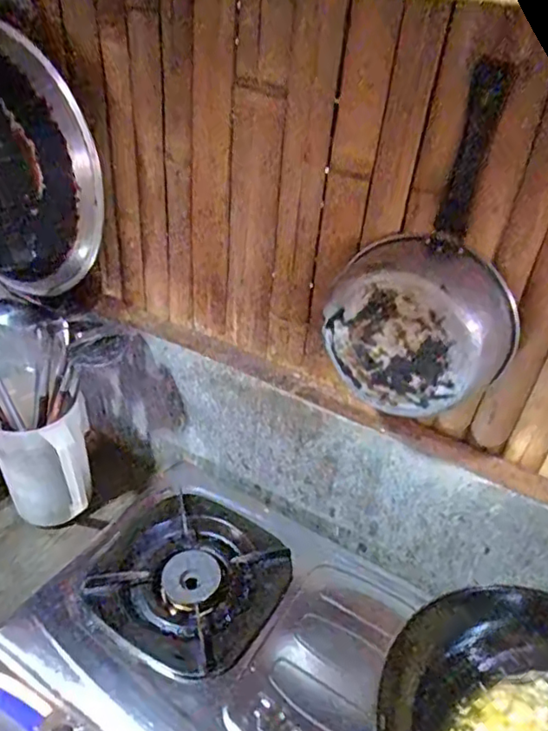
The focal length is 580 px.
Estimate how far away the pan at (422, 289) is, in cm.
53.0
